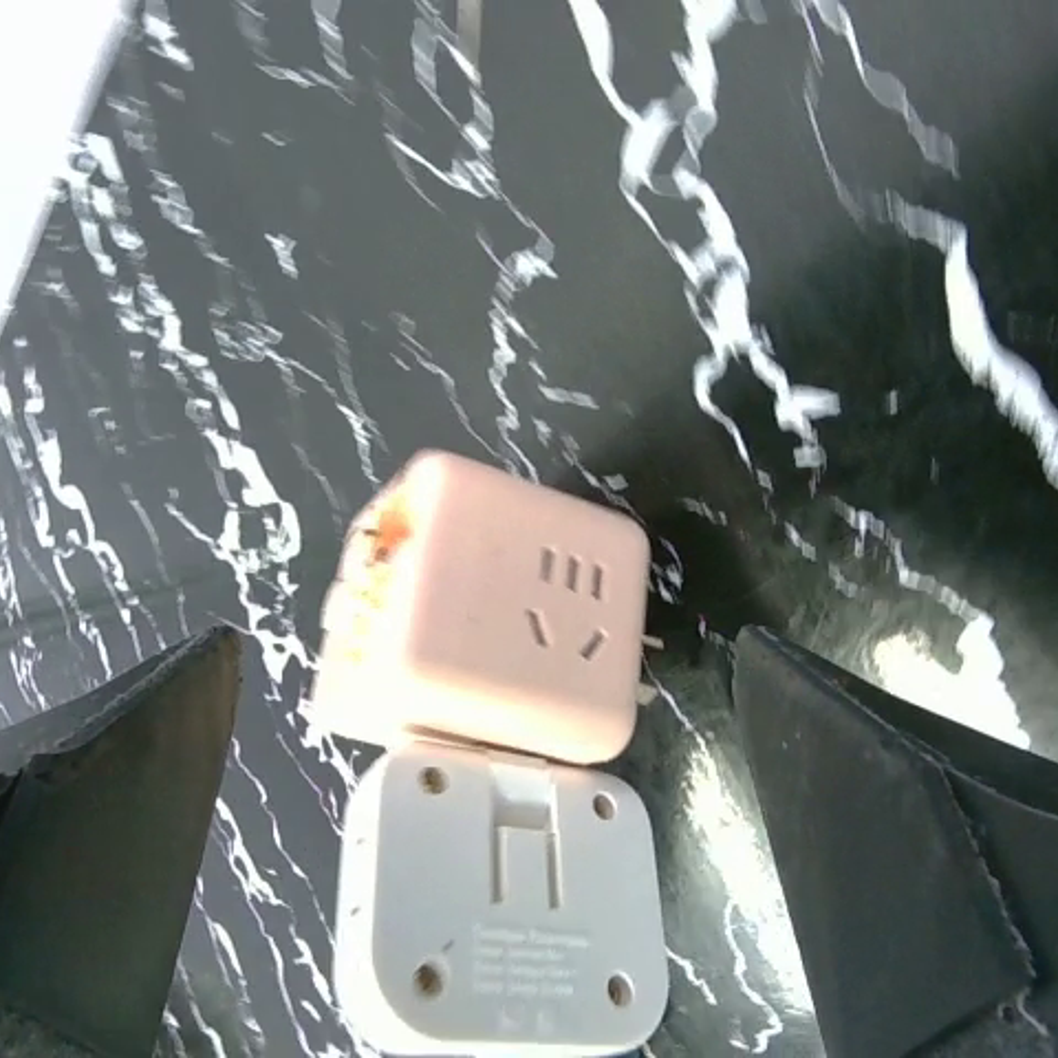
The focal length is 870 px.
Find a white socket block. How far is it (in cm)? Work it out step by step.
Position in the image: (497, 876)
Edges: (339, 898), (659, 903)
Span in the image = sqrt((659 - 339)^2 + (903 - 898)^2) = 320 px
Actual span: about 6.6 cm
Depth = focal length * actual span / span in the image = 870 * 6.6 / 320 = 17.9 cm
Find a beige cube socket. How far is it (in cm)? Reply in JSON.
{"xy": [488, 596], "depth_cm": 17.7}
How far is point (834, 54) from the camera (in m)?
0.171
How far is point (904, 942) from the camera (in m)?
0.088
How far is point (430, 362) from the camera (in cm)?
25.8
